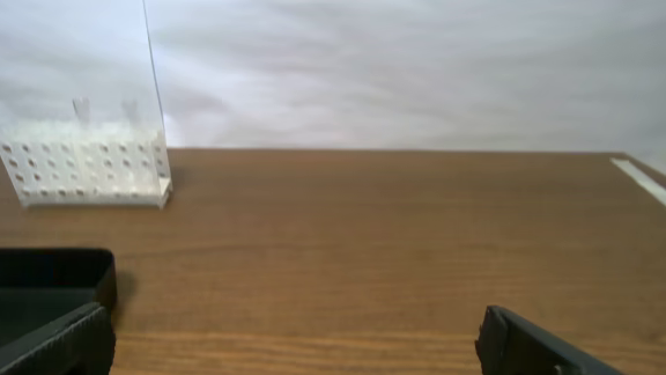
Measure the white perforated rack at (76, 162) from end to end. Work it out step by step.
True span ≈ 18.8 cm
Edges: (3, 162), (168, 164)
Apparent span = √((168 - 3)² + (164 - 162)²) = 165 px
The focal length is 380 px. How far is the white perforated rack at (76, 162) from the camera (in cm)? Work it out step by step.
Depth = focal length × true span / apparent span = 380 × 18.8 / 165 = 43.3 cm
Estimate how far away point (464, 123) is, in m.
0.609
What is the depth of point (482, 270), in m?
0.380
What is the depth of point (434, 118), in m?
0.606
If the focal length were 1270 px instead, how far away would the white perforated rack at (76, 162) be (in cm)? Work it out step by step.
Depth = focal length × true span / apparent span = 1270 × 18.8 / 165 = 144.7 cm
